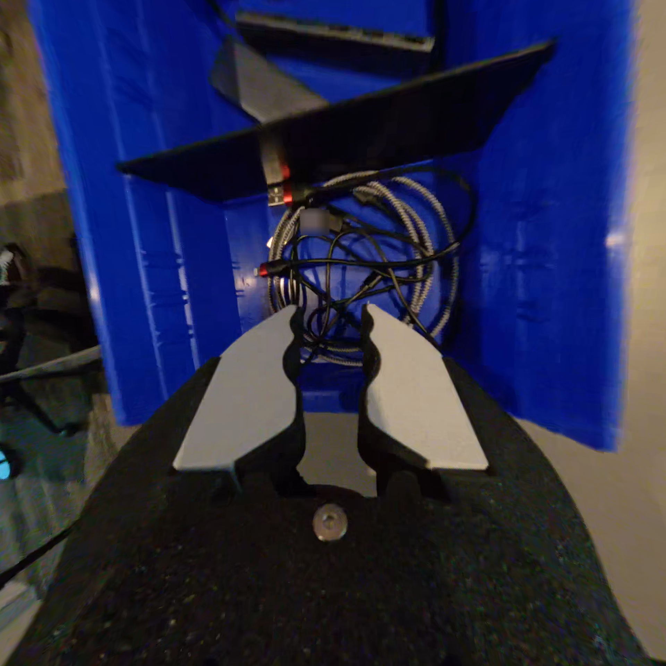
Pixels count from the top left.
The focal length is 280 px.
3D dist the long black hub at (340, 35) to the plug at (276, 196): 9 cm
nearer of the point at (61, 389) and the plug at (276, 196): The plug at (276, 196)
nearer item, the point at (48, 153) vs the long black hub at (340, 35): The long black hub at (340, 35)
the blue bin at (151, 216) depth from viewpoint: 16 cm
